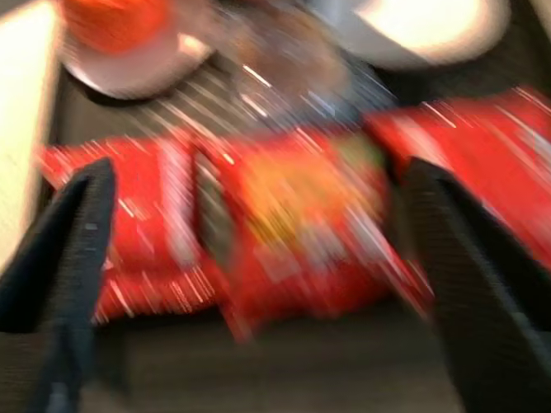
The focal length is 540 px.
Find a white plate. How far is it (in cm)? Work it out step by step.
Position in the image: (134, 74)
Edge pixels: (82, 81), (215, 5)
Size in the image = √((215 - 82)² + (81 - 5)²) = 153 px
Physical size ≈ 10.6 cm
Distance from the camera = focal length · physical size / size in the image = 540 · 10.6 / 153 = 37.4 cm
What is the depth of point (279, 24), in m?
0.332
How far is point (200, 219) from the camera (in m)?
0.289
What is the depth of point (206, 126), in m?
0.332
